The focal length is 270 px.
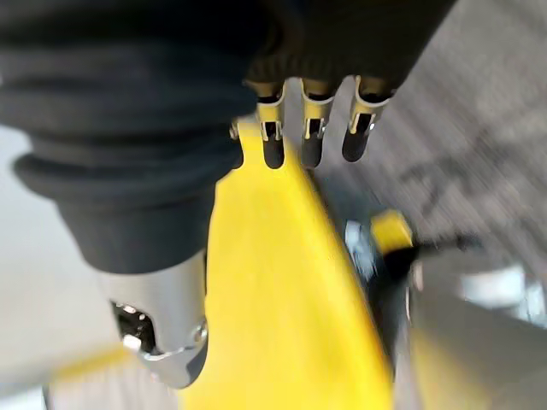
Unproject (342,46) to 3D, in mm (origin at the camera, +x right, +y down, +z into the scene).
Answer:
(18, -38, 60)

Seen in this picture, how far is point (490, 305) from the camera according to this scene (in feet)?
0.831

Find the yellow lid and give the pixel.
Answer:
(273, 299)

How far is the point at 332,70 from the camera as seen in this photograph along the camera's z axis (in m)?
0.068

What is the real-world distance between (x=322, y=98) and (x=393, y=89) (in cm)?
3.3

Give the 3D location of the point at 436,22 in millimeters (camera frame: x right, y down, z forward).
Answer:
(36, -41, 56)

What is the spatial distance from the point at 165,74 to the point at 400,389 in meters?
0.339

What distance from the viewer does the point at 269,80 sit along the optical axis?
2.65 inches

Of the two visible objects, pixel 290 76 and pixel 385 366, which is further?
pixel 385 366

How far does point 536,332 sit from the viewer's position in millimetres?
175

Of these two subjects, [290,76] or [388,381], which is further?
[388,381]

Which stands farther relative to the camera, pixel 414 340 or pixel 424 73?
pixel 424 73

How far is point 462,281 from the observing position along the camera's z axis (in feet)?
0.844

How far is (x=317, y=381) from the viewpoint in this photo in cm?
25.0

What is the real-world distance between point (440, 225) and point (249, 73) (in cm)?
59.6

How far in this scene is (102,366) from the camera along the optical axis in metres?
0.331

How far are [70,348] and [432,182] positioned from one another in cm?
65.2

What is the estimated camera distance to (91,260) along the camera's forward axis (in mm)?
62
